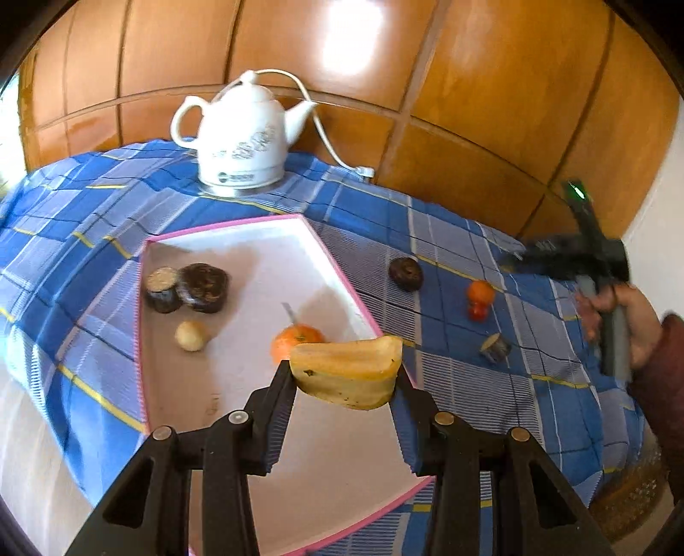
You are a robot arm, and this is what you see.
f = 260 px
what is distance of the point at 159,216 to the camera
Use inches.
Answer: ~11.5 inches
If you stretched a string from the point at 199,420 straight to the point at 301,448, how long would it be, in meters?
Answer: ~0.077 meters
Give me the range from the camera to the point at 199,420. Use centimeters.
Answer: ~15.6 centimeters
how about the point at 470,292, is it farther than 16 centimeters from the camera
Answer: yes
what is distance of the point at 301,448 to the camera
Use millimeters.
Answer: ~163 millimeters
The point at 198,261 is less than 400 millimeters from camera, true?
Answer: yes
